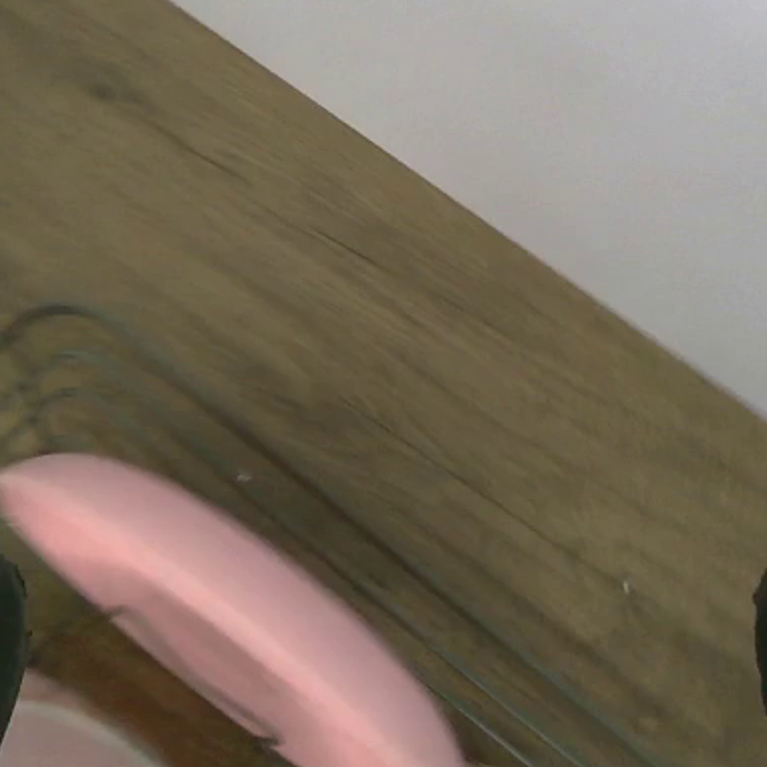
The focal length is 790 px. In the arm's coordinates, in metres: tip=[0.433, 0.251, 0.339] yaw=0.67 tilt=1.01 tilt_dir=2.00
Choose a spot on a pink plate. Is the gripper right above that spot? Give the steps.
Pink plate: pixel (210, 600)
Where the gripper would land: (142, 715)
Offset right in the picture ≈ -0.006 m, after correcting for the viewing angle (in raw pixels, the point is right of the landing spot)
Offset up in the picture ≈ 0.017 m
Picture right, in the arm's axes = (cos(yaw), sin(yaw)) = (cos(0.67), sin(0.67)) = (0.784, 0.621)
Picture up, in the arm's axes = (-sin(yaw), cos(yaw)) = (-0.621, 0.784)
Move = offset right × picture right + offset up × picture up = -0.006 × (0.784, 0.621) + 0.017 × (-0.621, 0.784) = (-0.015, 0.010) m
New position = tip + move = (0.433, 0.251) + (-0.015, 0.010) = (0.418, 0.261) m
Length of the move = √((-0.015)² + 0.010²) = 0.018 m
Lined up (within 0.02 m)? 0.018 < 0.02, so yes
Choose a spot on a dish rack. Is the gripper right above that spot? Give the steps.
Dish rack: pixel (63, 379)
Where the gripper would land: (142, 715)
Offset right in the picture ≈ -0.063 m
Offset up in the picture ≈ 0.152 m
Picture right, in the arm's axes = (cos(yaw), sin(yaw)) = (cos(0.67), sin(0.67)) = (0.784, 0.621)
Picture up, in the arm's axes = (-sin(yaw), cos(yaw)) = (-0.621, 0.784)
Move = offset right × picture right + offset up × picture up = -0.063 × (0.784, 0.621) + 0.152 × (-0.621, 0.784) = (-0.144, 0.080) m
New position = tip + move = (0.433, 0.251) + (-0.144, 0.080) = (0.289, 0.331) m
Length of the move = √((-0.144)² + 0.080²) = 0.165 m
Lined up (within 0.02 m)? 0.165 ≥ 0.02, so no
